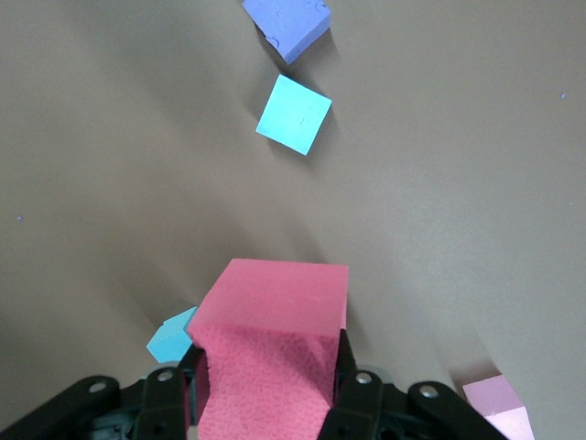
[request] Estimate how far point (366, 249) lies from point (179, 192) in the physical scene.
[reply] About 25.2cm
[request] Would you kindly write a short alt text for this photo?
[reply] A black gripper around a block, with other colourful blocks scattered on a plain surface.
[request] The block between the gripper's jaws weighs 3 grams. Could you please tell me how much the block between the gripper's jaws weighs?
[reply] The block between the gripper's jaws weighs 3 grams.
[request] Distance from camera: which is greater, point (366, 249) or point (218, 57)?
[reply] Point (366, 249)
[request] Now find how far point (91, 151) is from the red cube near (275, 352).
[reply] About 42.6cm
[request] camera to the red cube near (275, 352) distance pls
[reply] About 12.8cm
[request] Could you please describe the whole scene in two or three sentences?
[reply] A black gripper at the bottom of the view is around a pink foam-like block, above a plain greyish-brown surface. Several other blocks lie on the surface: a blue-violet one and a light cyan one near the top, another light blue one at the lower left, and a pale purple-pink one at the lower right.
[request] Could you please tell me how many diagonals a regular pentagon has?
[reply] Five diagonals.
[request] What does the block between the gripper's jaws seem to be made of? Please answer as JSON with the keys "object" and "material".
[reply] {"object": "block between the gripper's jaws", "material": "foam"}
